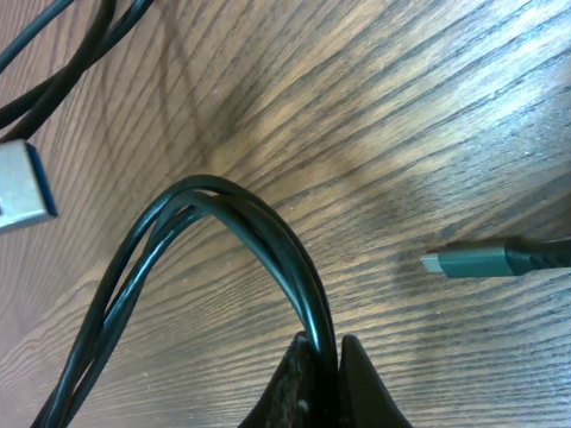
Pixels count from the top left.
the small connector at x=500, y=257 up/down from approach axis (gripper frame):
up 14 millimeters
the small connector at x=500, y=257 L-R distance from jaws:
right 46 millimeters
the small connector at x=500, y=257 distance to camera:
108 millimeters
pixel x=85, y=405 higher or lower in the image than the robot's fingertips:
lower
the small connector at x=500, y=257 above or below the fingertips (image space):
above
